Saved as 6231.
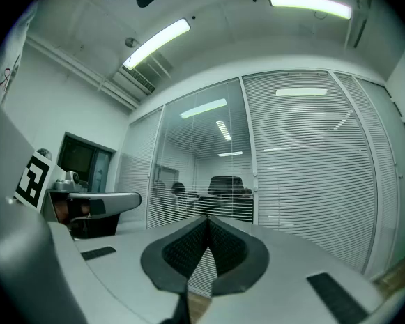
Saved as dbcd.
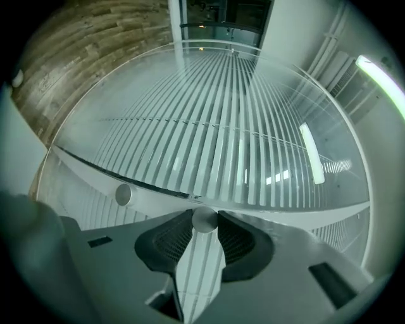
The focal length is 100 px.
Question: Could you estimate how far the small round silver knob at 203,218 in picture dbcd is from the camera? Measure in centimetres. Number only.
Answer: 10.4

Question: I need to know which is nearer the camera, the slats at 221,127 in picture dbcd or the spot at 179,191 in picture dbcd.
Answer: spot at 179,191 in picture dbcd

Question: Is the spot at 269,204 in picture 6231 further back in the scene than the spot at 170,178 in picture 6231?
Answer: nope

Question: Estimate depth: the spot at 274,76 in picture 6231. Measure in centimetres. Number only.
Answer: 83.2

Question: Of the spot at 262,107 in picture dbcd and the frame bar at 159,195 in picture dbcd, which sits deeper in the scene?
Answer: spot at 262,107 in picture dbcd

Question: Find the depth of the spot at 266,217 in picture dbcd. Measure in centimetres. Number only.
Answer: 10.1

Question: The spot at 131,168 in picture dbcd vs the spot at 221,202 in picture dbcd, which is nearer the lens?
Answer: spot at 221,202 in picture dbcd

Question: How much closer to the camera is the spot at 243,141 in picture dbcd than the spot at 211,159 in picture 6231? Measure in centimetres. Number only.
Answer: 73.2

